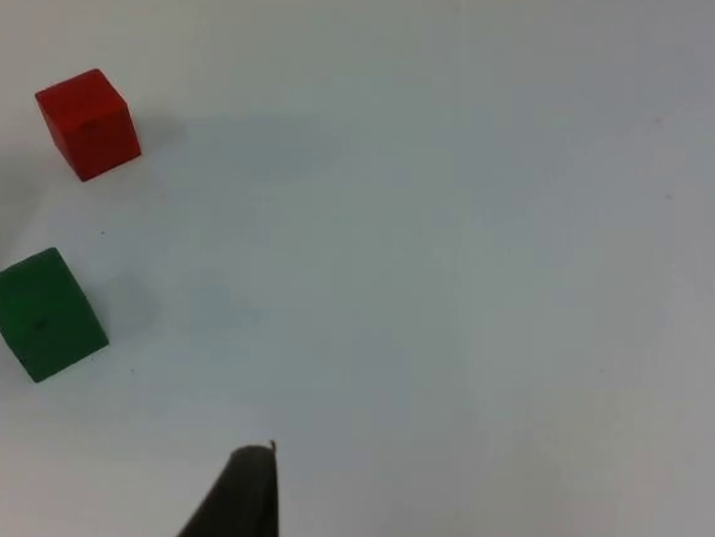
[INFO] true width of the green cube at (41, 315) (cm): 4.8
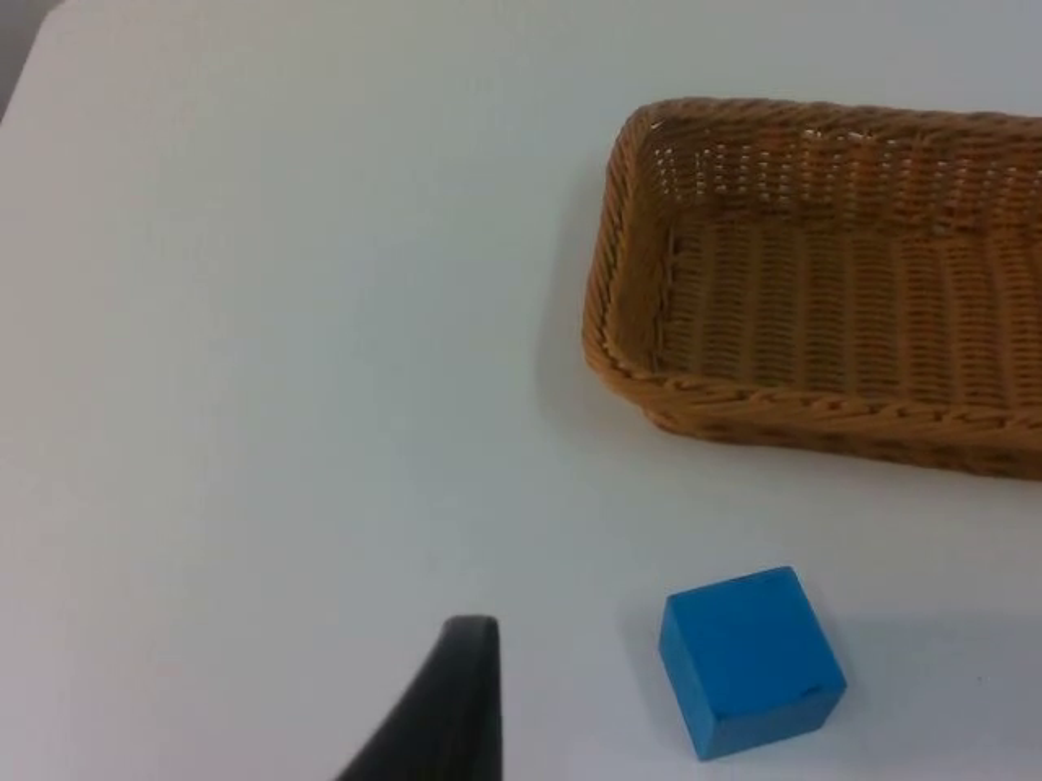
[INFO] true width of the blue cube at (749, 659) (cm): 6.2
